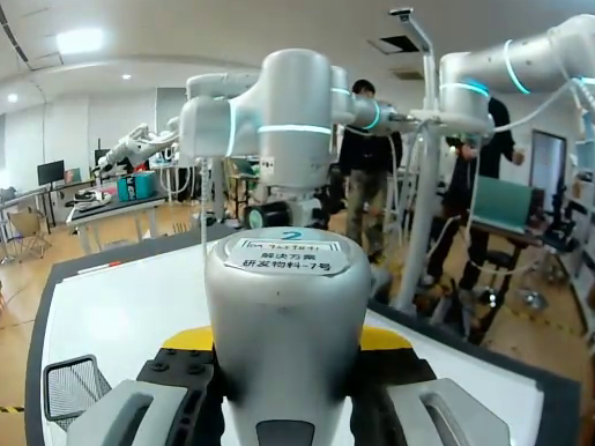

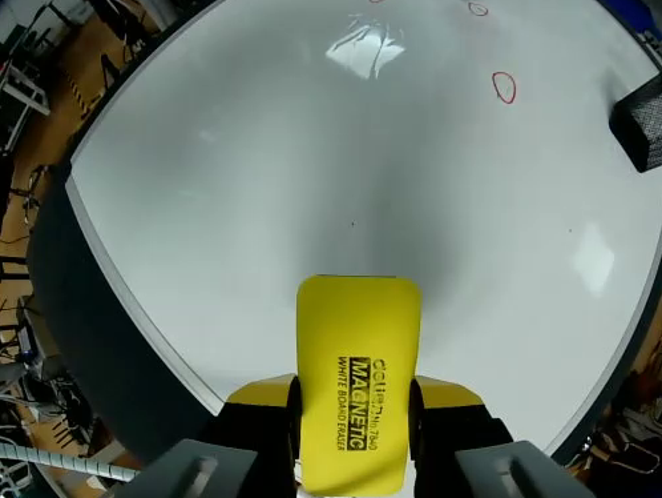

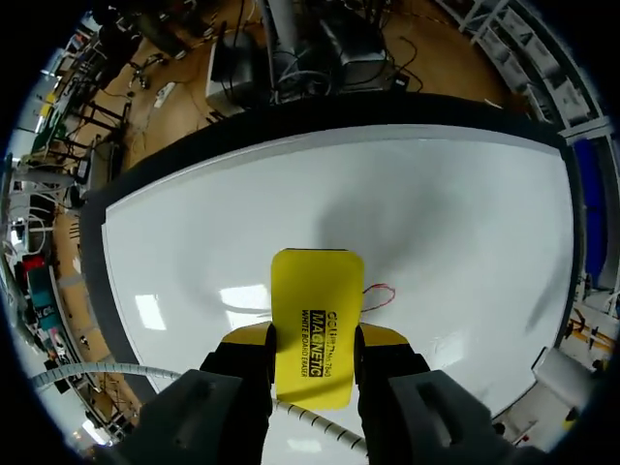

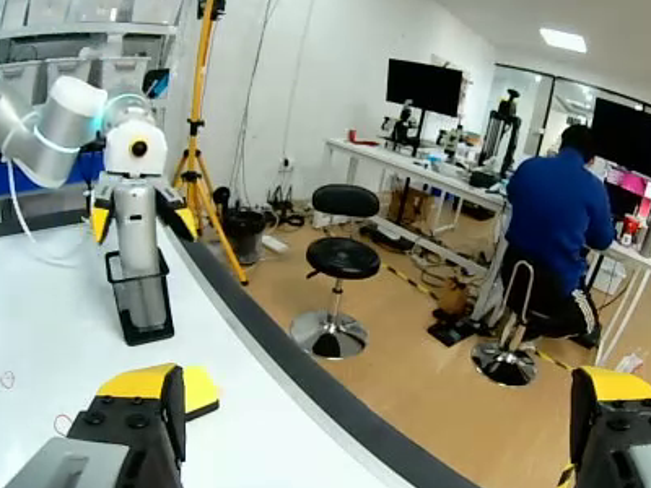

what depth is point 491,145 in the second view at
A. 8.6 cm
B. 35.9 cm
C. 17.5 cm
C.
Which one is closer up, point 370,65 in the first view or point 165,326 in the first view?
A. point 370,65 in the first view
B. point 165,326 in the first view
B.
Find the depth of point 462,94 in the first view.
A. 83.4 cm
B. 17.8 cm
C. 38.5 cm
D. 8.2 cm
C.
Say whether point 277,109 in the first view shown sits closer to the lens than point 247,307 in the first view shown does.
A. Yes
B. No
B.
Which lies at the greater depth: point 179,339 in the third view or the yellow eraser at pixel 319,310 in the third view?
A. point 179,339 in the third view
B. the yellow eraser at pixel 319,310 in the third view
A.
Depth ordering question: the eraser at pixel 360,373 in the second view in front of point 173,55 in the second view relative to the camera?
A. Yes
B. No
A.
